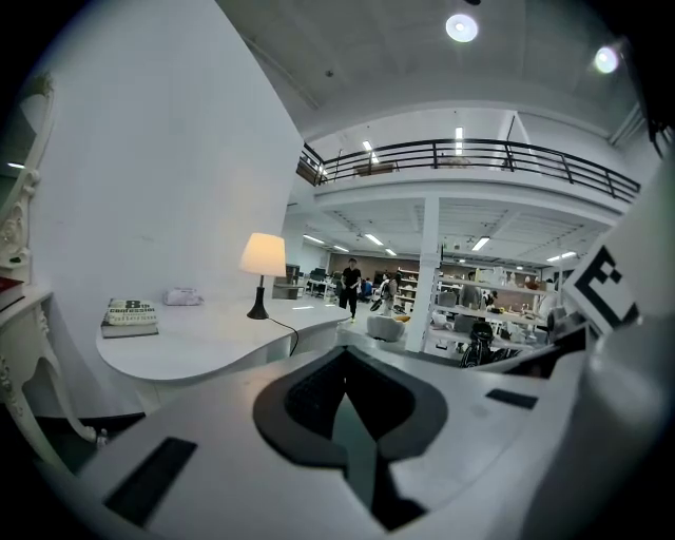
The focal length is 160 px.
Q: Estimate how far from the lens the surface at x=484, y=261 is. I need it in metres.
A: 2.14
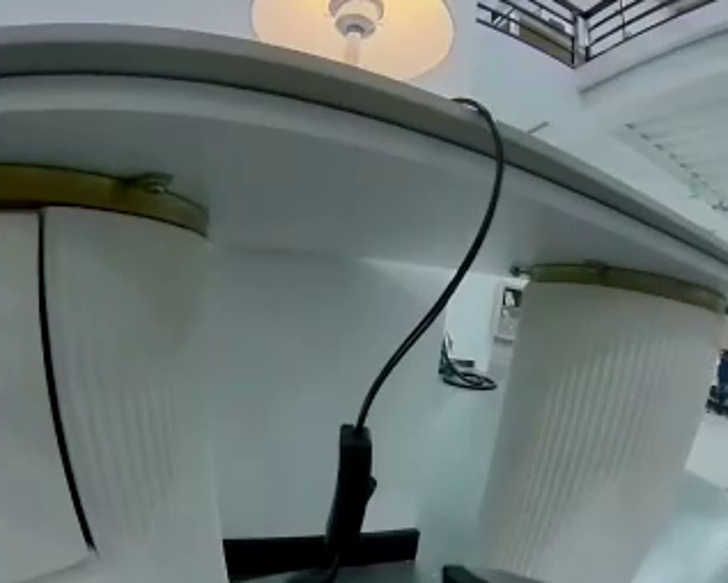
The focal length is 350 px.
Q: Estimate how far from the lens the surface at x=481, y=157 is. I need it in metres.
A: 0.19
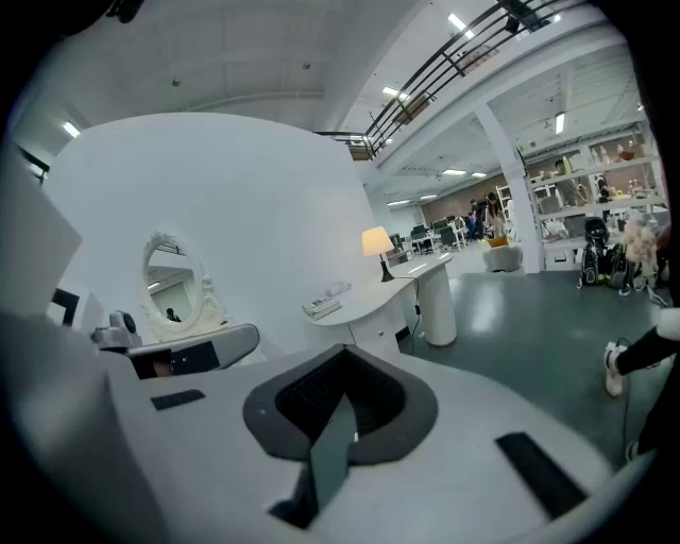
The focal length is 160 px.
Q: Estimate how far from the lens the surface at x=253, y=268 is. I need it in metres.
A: 1.04
